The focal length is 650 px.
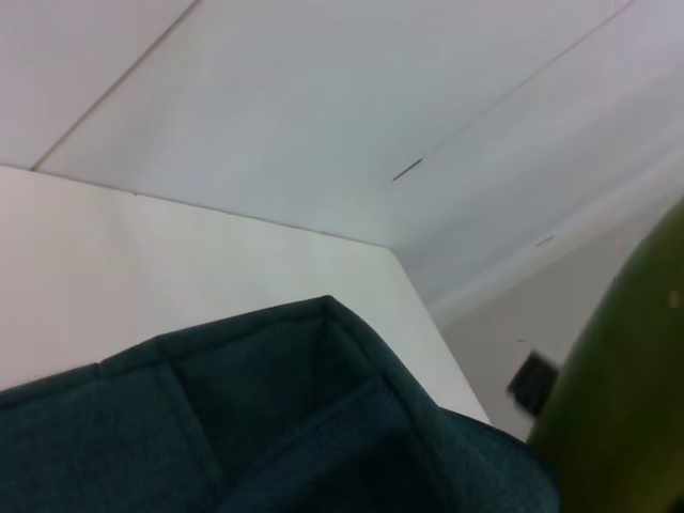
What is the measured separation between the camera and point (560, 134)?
0.80m

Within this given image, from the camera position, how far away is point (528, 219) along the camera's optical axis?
1.09m

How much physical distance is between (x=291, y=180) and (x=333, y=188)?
69 millimetres

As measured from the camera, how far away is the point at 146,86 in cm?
40.8

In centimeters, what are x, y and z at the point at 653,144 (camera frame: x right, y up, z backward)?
(48.7, 17.6, -100.8)

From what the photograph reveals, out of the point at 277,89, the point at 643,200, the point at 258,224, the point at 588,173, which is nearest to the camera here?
the point at 277,89

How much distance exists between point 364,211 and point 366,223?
0.124 ft

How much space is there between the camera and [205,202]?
573 mm

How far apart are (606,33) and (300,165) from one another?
0.31 m

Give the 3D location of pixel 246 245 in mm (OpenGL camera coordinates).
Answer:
(-83, 13, -609)

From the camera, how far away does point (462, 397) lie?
0.85 metres

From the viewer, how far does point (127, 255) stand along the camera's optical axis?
467 millimetres

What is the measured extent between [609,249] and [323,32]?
118.1 cm

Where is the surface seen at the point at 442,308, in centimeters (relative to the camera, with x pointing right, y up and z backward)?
(23.4, -10.6, -141.7)

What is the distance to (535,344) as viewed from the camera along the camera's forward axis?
4.911 ft

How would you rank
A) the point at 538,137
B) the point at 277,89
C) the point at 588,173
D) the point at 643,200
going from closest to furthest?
the point at 277,89
the point at 538,137
the point at 588,173
the point at 643,200

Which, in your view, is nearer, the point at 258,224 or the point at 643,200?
the point at 258,224

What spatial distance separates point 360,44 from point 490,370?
120.5cm

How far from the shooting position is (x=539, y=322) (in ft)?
4.91

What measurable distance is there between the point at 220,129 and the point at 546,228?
85.2 cm

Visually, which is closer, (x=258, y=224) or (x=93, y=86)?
(x=93, y=86)

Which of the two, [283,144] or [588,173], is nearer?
[283,144]

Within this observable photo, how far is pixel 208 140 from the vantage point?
490mm
